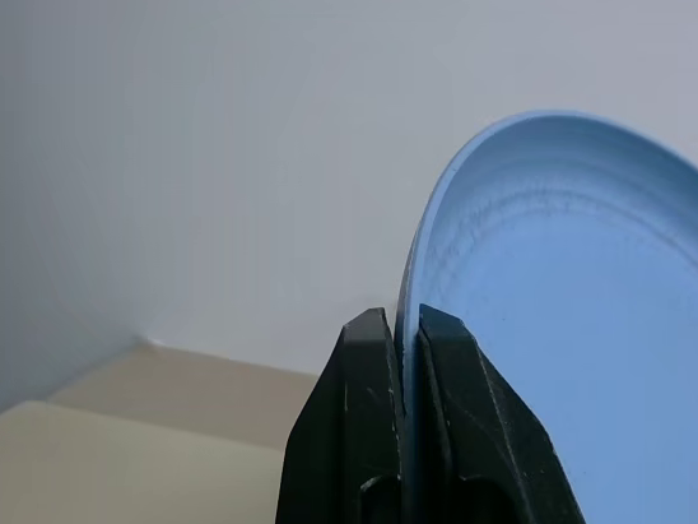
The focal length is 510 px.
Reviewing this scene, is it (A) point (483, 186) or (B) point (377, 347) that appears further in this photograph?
(A) point (483, 186)

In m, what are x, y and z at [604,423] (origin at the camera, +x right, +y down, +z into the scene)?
(0.068, 0.043, 0.131)

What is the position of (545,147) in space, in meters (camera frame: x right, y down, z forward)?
(0.061, -0.036, 0.157)

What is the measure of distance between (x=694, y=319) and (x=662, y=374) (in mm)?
35

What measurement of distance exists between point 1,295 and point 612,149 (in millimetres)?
880

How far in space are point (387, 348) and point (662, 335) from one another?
13.4cm

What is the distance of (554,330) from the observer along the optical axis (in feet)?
0.461

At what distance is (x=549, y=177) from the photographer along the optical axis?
0.160 metres

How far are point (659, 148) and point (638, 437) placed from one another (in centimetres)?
9.9

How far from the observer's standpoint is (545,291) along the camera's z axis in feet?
0.479

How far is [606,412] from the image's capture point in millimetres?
134

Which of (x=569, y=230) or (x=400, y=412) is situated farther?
(x=569, y=230)

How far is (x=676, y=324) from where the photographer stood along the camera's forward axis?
0.171 metres

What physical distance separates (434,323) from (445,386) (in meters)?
0.015

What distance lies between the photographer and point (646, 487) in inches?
4.96

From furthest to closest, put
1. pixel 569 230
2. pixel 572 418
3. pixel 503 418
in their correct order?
pixel 569 230, pixel 572 418, pixel 503 418

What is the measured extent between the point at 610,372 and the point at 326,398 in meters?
0.109

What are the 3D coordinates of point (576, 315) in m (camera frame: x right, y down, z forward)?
(0.068, 0.016, 0.148)

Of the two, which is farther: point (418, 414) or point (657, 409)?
point (657, 409)

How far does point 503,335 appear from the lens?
0.424ft

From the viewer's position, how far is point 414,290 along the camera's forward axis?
9.0 centimetres

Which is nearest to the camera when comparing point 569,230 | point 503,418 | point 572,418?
point 503,418

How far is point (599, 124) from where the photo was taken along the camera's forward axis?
16.3cm
